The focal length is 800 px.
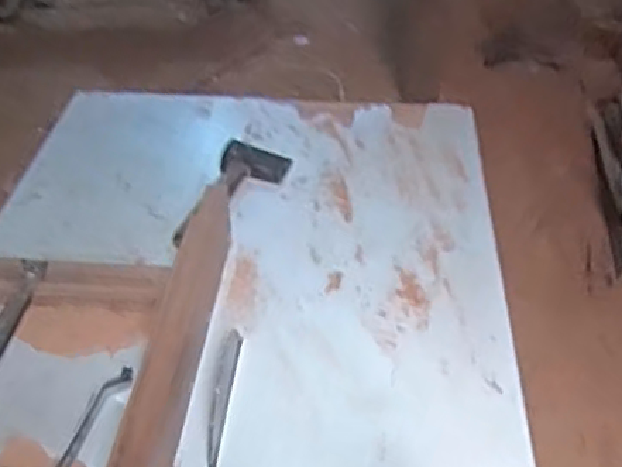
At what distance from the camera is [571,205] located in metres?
2.28

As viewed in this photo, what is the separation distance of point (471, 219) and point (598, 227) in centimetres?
118.4

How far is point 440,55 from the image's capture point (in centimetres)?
261.0

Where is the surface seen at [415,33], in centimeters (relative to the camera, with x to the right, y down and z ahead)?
(32.8, -61.9, 263.5)

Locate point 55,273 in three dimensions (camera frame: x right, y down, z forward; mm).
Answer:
(-334, 54, 1034)

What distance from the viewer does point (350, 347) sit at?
3.124 feet

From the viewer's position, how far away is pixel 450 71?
2.60 metres

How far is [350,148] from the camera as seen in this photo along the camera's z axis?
1.33 meters

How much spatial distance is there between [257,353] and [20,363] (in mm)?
283

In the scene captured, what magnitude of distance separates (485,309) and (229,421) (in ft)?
1.20

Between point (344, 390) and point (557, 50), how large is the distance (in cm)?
180.8

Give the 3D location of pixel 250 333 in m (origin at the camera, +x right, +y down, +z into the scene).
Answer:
(-0.074, 0.124, 0.963)

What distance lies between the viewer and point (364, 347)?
37.49 inches

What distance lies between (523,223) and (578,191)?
17.1 cm

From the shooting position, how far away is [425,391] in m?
0.89

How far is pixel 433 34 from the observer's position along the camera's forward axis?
261.5 centimetres

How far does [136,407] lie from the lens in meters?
0.76

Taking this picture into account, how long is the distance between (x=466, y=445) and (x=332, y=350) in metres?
0.20
